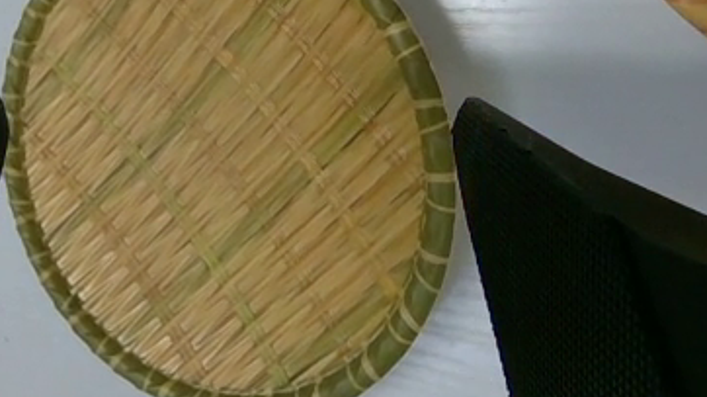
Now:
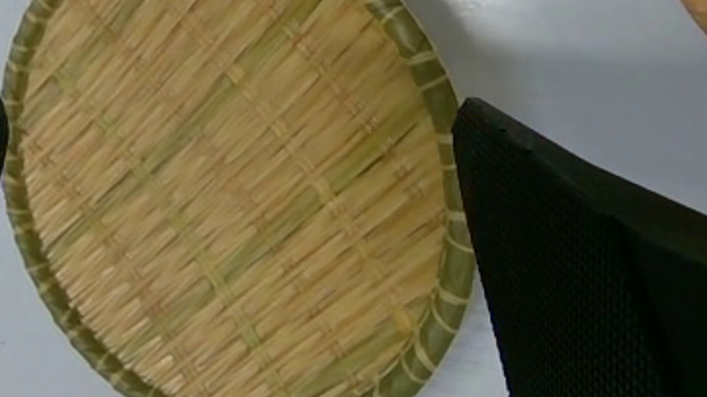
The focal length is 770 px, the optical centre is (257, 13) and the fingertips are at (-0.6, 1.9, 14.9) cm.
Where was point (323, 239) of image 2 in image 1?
[311, 213]
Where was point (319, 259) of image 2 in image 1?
[308, 232]
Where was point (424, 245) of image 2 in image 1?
[406, 210]
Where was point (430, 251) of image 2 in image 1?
[412, 215]
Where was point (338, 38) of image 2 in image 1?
[320, 16]
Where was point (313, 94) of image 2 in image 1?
[298, 73]
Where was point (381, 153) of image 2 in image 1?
[363, 125]
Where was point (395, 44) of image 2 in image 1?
[372, 17]
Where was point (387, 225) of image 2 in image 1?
[371, 195]
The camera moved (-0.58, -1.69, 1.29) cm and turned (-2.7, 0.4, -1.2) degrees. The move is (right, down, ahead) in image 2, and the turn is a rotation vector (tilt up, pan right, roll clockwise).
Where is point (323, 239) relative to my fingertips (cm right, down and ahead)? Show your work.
Match in image 1: (311, 213)
Lens distortion: small
With the camera's turn undone = (311, 213) rotated by (2.7, -0.4, 1.2) degrees = (301, 176)
Parallax in y = 176 - 239 = -63 px
Pixels from centre = 176 - 13 = 163 px
Depth = (focal length * move down - pixels from centre * move ahead) / parallax = (770 * (-1.69) - 163 * 1.29) / (-63) = (-1301.3 - 210.27) / (-63) = -1511.57 / (-63) = 24.0 cm
Right of the camera = (x - centre x) * depth / focal length = (323 - 257) * 24.0 / 770 = 2.1 cm
Down from the camera = (y - centre y) * depth / focal length = (239 - 13) * 24.0 / 770 = 7.0 cm
From the fingertips = (right, down, depth) - fingertips = (2.1, 7.0, 24.0) - (-0.6, 1.9, 14.9) = (2.7, 5.1, 9.1) cm
Between the fingers? no
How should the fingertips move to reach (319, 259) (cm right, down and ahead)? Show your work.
Match in image 1: (308, 232)
Lens distortion: small
With the camera's turn undone = (308, 232) rotated by (2.7, -0.4, 1.2) degrees = (298, 194)
Parallax in y = 194 - 259 = -65 px
Pixels from centre = 194 - 13 = 181 px
Depth = (focal length * move down - pixels from centre * move ahead) / parallax = (770 * (-1.69) - 181 * 1.29) / (-65) = (-1301.3 - 233.49) / (-65) = -1534.79 / (-65) = 23.6 cm
Right of the camera = (x - centre x) * depth / focal length = (319 - 257) * 23.6 / 770 = 1.9 cm
Down from the camera = (y - centre y) * depth / focal length = (259 - 13) * 23.6 / 770 = 7.5 cm
From the fingertips = (right, down, depth) - fingertips = (1.9, 7.5, 23.6) - (-0.6, 1.9, 14.9) = (2.5, 5.6, 8.7) cm
Between the fingers? no
